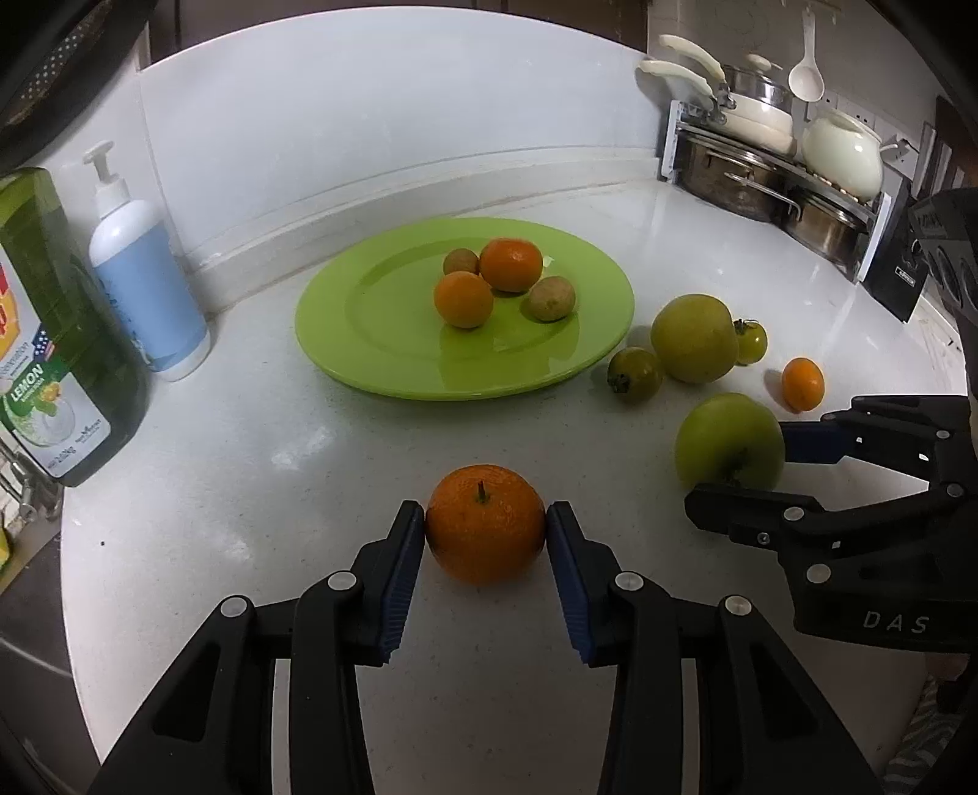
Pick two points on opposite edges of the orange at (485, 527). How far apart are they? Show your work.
Real size ≈ 3.9 cm
Endpoints: (485, 464), (485, 585)
Size in pixels = 585 − 464 = 121 px
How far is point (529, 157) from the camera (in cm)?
38.4
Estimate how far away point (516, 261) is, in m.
0.220
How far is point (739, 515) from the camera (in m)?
0.100
